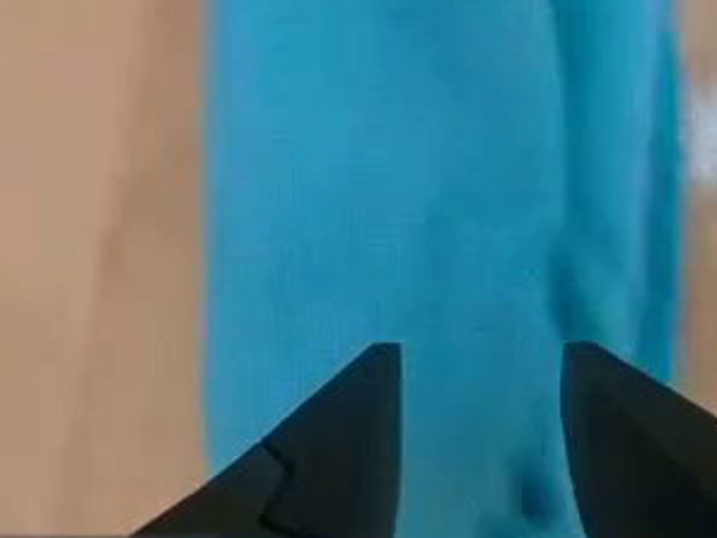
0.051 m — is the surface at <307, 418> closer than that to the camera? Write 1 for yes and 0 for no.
0
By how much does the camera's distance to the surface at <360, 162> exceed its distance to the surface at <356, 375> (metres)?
Approximately 0.068 m.
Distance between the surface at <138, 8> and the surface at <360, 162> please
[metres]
About 0.084 m, straight-line.
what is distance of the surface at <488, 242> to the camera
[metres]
0.153 m.
